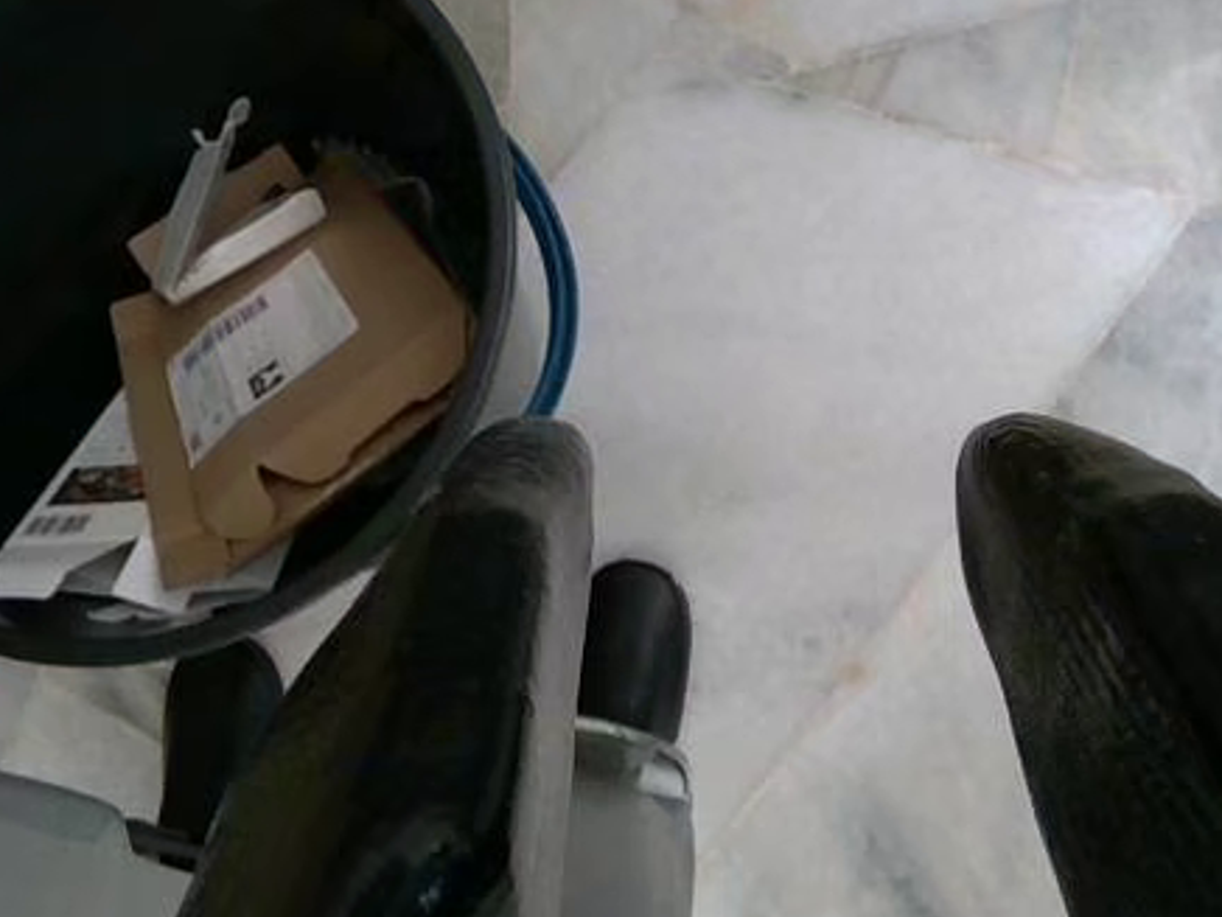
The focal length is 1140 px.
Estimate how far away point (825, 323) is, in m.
0.66
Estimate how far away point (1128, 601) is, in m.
0.07
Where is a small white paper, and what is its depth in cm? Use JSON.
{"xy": [292, 318], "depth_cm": 48.6}
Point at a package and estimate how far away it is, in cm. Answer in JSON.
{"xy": [292, 374], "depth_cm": 47.1}
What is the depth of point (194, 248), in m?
0.54
